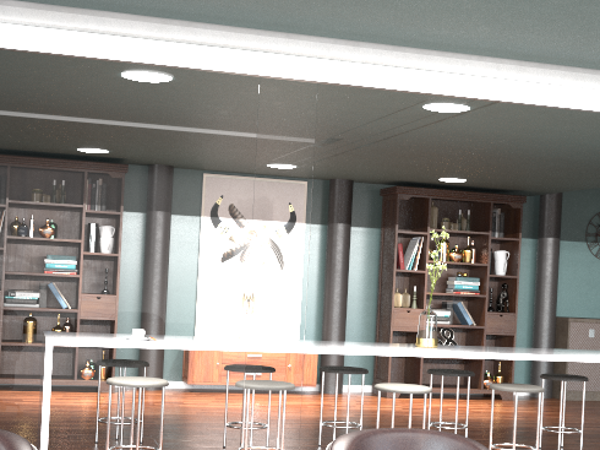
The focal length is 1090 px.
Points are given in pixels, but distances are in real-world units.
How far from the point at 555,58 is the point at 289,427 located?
1844mm

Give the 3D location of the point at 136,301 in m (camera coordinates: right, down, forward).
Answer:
(-0.63, 0.29, 4.20)

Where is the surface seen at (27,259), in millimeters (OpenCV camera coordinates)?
(-1018, 130, 4101)

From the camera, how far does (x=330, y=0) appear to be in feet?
12.2

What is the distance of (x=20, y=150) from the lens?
13.5 ft

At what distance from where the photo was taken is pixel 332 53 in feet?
14.2

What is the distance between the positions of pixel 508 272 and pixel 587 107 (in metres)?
6.07

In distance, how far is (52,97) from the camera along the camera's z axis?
13.6 feet

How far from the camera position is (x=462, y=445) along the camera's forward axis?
2.38 meters

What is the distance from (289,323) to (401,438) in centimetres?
198

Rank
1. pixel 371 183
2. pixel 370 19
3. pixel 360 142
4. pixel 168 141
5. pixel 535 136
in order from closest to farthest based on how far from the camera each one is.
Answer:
pixel 370 19
pixel 168 141
pixel 535 136
pixel 360 142
pixel 371 183

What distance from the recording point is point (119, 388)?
164 inches

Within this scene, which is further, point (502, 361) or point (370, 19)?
point (502, 361)

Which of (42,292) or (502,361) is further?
(502,361)

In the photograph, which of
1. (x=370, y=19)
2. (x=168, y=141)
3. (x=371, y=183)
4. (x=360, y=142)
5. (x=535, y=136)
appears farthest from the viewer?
(x=371, y=183)

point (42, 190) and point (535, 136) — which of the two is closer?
point (42, 190)

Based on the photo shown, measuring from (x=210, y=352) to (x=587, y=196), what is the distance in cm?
775

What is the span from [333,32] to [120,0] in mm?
820

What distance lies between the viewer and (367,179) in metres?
10.2

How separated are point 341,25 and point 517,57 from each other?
82 centimetres

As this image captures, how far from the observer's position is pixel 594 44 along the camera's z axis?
414 cm

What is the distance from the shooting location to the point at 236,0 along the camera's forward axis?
3.81 m

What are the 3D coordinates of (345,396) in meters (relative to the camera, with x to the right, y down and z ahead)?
(0.43, 1.60, 10.03)
